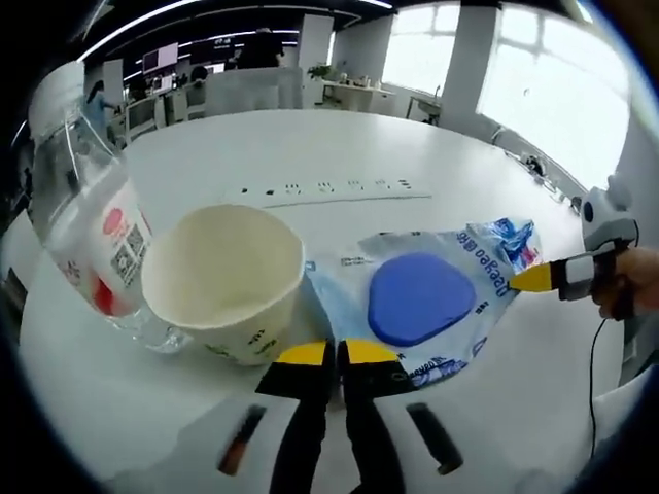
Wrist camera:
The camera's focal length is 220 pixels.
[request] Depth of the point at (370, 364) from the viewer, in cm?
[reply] 8.4 cm.
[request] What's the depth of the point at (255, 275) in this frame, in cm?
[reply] The point at (255, 275) sits about 12.0 cm away.
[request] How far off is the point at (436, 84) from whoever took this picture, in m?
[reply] The point at (436, 84) sits about 2.223 m away.
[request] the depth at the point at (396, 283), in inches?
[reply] Looks like 6.5 in.
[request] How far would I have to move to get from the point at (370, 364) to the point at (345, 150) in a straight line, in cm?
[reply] Roughly 37.8 cm.
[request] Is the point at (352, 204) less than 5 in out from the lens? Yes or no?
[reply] No
